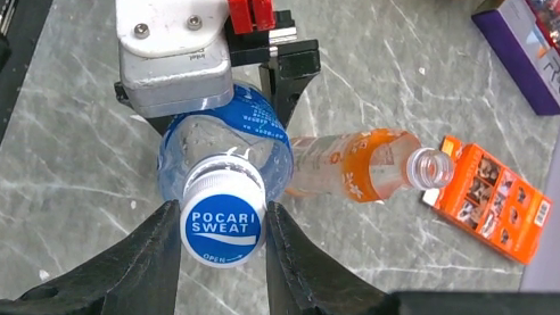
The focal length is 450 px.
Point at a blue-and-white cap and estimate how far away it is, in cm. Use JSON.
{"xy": [223, 205], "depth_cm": 13.7}
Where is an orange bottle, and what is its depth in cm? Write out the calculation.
Pixel: (364, 166)
Edge pixels: (365, 132), (372, 200)
Size in pixels = sqrt((372 - 365)^2 + (200 - 132)^2) = 68 px
Actual size: about 5.5 cm
Depth = focal length * actual size / size in pixels = 450 * 5.5 / 68 = 36.4 cm
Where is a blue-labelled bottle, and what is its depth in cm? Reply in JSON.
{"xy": [225, 157], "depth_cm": 15.9}
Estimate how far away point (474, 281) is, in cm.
61.8
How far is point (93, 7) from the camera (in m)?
0.437
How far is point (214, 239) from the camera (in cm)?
14.0
